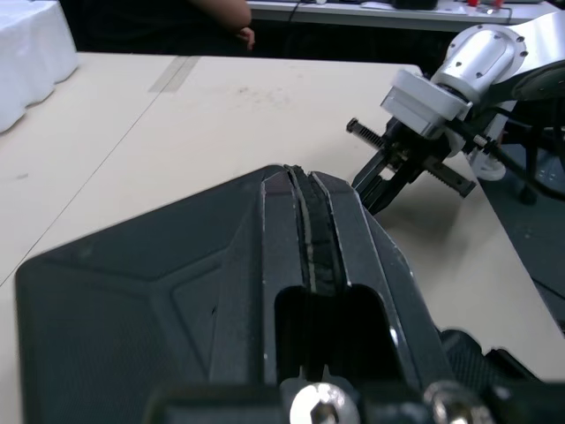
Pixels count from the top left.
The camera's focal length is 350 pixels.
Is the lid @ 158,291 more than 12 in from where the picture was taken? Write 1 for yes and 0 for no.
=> 0
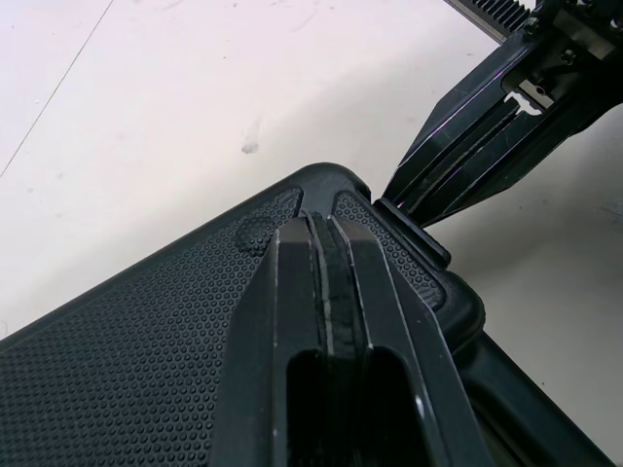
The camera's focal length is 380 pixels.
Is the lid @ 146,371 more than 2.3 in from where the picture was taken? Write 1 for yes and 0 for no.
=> 1
